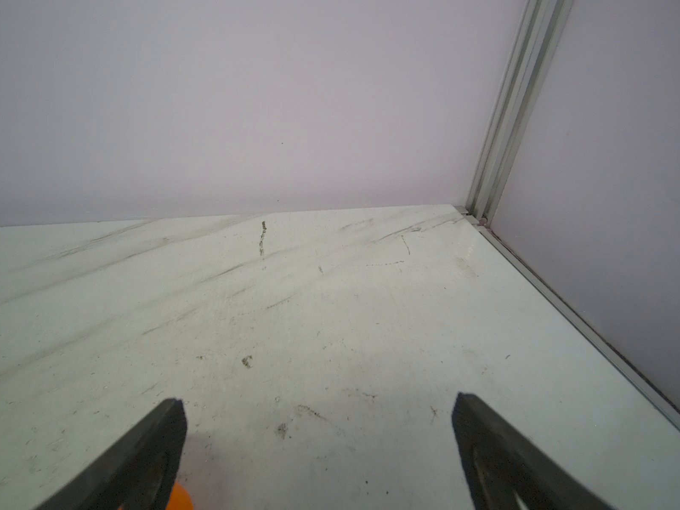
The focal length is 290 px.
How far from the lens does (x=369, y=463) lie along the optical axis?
17.5cm

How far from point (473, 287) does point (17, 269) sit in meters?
0.477

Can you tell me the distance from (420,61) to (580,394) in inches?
13.79

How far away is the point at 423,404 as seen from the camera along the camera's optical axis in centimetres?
20.5

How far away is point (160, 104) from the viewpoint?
0.322 m

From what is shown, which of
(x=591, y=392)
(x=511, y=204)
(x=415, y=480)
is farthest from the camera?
(x=511, y=204)

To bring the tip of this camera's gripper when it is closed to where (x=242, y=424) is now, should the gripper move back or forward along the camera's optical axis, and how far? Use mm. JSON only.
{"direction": "forward", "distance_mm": 89}

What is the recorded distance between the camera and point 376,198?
1.474 ft

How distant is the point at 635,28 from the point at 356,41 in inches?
10.00

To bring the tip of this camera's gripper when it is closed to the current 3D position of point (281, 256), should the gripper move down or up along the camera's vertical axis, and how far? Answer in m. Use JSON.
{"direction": "up", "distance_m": 0.047}

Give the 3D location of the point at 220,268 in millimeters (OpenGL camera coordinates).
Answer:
(-130, -14, -299)

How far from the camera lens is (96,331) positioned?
0.226m

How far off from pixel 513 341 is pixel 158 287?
0.327m

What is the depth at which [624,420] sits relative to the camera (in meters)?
0.210

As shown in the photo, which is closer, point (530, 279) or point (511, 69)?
point (530, 279)

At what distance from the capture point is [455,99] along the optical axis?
1.282 feet

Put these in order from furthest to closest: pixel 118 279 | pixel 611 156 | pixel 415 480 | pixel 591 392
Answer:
pixel 611 156 > pixel 118 279 > pixel 591 392 > pixel 415 480

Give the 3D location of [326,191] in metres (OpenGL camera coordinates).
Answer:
(-0.023, 0.090, -0.425)

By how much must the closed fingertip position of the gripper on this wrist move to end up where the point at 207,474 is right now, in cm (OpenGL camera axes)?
(-6.8, -7.1, -6.7)

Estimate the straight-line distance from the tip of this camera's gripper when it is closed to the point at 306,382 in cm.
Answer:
12.3

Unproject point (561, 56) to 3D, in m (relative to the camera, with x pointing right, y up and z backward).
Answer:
(0.248, 0.211, -0.342)

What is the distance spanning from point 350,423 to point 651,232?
11.98 inches

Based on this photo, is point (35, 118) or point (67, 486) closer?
point (67, 486)

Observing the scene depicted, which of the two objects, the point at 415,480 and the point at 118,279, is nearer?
the point at 415,480

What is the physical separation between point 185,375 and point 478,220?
0.439 m

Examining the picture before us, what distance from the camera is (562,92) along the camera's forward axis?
13.52 inches

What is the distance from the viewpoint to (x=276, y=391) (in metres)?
0.203
